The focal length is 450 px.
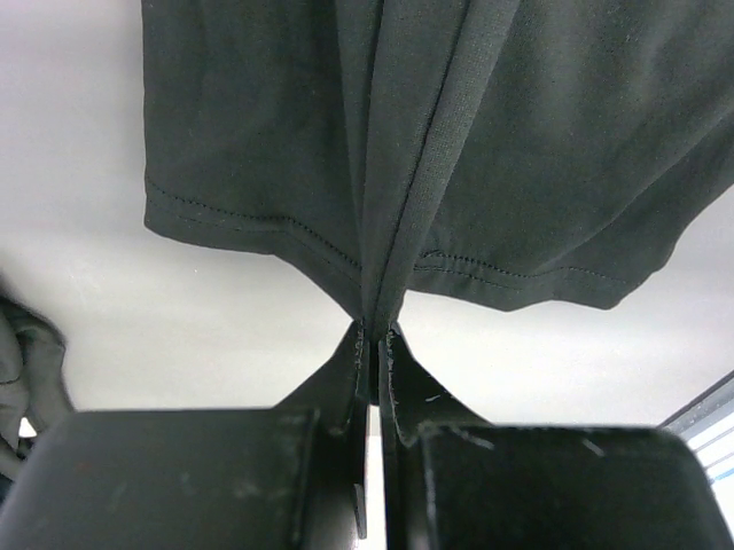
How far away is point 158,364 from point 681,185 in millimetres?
263

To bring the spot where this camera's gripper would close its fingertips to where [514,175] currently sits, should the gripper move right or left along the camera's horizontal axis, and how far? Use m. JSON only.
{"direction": "right", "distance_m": 0.048}

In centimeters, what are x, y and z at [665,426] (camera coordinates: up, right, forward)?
(-10.5, 20.4, 30.8)

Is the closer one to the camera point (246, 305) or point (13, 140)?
point (13, 140)

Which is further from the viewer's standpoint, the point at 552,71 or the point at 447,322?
the point at 447,322

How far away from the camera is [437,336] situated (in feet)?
0.759

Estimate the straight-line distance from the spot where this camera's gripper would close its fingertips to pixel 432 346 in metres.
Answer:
0.096

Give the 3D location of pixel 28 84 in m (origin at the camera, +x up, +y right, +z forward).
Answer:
(0.060, -0.108, 0.138)

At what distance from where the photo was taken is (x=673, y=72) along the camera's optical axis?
0.129 m

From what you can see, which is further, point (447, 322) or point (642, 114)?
point (447, 322)

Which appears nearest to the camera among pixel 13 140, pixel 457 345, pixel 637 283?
pixel 13 140

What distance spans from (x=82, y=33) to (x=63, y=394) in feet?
0.746

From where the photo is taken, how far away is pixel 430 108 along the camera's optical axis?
0.105 metres

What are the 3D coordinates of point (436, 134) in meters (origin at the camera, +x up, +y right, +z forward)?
(0.033, 0.015, 0.106)

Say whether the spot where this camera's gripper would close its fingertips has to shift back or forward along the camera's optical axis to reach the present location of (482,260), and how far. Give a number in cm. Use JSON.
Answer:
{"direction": "forward", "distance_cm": 2.1}

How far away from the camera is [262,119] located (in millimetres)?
140

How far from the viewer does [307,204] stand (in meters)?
0.163

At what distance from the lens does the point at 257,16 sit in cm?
12.0

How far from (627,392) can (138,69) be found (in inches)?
11.77

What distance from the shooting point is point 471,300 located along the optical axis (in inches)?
6.98

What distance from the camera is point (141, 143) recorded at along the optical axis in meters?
0.153

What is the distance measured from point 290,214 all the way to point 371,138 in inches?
2.28

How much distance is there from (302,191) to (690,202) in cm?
13.5

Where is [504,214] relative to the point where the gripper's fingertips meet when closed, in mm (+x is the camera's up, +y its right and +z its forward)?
(41, 47, 13)

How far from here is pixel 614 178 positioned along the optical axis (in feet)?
0.486

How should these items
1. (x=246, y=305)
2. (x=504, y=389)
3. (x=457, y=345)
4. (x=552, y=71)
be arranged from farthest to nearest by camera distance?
1. (x=504, y=389)
2. (x=457, y=345)
3. (x=246, y=305)
4. (x=552, y=71)

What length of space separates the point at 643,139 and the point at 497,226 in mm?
53
